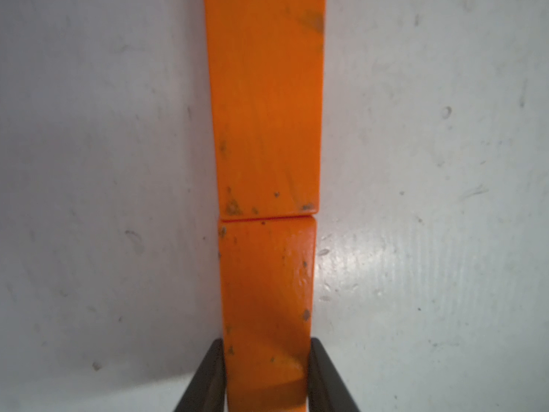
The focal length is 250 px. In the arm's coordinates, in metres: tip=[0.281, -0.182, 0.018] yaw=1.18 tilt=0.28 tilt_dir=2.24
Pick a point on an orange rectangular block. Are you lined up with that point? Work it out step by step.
Orange rectangular block: pixel (265, 5)
Where the gripper would land: (251, 344)
Error right in the image ≈ 0.002 m
Error up in the image ≈ 0.100 m
Image right, in the arm's axes = (cos(yaw), sin(yaw)) = (cos(1.18), sin(1.18)) = (0.381, 0.925)
Image up, in the arm's axes = (-sin(yaw), cos(yaw)) = (-0.925, 0.381)
Move = error right × image right + error up × image up = 0.002 × (0.381, 0.925) + 0.100 × (-0.925, 0.381) = (-0.092, 0.040) m
Goal = tip + move = (0.281, -0.182) + (-0.092, 0.040) = (0.189, -0.142) m
Distance to move = √((-0.092)² + 0.040²) = 0.100 m
Lined up (within 0.02 m)? 0.100 ≥ 0.02, so no
